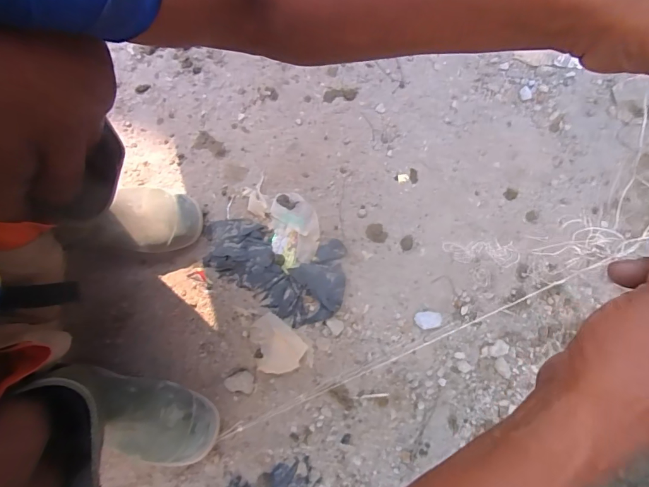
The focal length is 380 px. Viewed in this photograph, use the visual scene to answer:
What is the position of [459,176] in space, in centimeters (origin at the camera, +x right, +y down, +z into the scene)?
(23.2, -11.4, 65.9)

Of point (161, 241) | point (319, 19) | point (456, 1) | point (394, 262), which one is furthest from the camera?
point (394, 262)

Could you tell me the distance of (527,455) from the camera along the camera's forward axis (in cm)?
17.8

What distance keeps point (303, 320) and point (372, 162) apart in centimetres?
29.1

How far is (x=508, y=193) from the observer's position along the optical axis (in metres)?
0.660

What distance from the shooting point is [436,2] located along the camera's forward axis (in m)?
0.228

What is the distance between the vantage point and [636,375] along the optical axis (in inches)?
6.36

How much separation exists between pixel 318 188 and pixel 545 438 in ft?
1.707

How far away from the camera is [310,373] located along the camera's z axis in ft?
1.970

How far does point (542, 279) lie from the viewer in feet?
2.076

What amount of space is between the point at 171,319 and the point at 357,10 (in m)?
0.505

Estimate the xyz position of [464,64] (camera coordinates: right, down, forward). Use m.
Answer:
(0.243, -0.311, 0.669)

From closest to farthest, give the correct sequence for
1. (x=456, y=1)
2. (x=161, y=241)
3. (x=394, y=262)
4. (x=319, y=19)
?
(x=456, y=1) < (x=319, y=19) < (x=161, y=241) < (x=394, y=262)

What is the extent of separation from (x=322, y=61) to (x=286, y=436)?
0.520 m

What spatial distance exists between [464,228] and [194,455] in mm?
532

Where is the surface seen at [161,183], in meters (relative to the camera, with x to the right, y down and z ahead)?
(-0.271, -0.099, 0.638)

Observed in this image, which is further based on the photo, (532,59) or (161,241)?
(532,59)

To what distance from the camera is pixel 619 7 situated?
174 millimetres

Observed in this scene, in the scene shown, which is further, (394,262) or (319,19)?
(394,262)

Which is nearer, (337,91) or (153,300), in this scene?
(153,300)

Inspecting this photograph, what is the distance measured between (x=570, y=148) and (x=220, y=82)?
0.624m

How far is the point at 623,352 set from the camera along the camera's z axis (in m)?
0.166

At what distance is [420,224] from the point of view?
25.22 inches
